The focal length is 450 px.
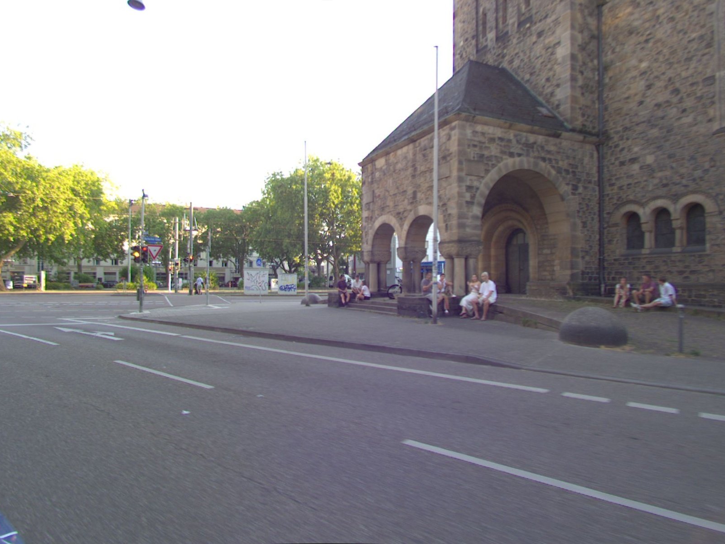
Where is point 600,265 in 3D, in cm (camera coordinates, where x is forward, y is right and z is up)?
(1855, 932, 26)

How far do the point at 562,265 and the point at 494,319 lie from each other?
605cm

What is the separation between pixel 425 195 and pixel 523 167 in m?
3.57

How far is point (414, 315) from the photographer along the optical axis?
14579 mm

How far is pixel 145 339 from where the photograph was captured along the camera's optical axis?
36.7 ft

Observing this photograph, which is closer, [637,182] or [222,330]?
[222,330]

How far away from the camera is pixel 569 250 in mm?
18031

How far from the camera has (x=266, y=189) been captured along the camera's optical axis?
7854 cm

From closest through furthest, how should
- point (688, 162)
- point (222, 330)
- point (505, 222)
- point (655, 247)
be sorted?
point (222, 330) < point (688, 162) < point (655, 247) < point (505, 222)

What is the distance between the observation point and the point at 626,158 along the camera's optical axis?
17950mm

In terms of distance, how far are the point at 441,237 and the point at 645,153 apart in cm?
812

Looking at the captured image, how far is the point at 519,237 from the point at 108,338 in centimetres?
1811

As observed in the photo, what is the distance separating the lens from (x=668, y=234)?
16949 mm

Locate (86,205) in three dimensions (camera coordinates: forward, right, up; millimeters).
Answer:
(55705, -35455, 8358)

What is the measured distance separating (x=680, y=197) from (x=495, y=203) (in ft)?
22.0

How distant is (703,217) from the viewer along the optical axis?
52.6 feet

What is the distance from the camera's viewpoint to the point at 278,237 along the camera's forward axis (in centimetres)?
6864

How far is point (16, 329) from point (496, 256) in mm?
19369

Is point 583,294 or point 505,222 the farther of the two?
point 505,222

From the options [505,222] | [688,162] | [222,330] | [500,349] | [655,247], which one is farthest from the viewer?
[505,222]

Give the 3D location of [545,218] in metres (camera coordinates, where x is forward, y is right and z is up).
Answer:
(18.94, 7.39, 2.10)

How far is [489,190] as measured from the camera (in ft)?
52.5

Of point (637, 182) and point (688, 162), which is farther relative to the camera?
point (637, 182)
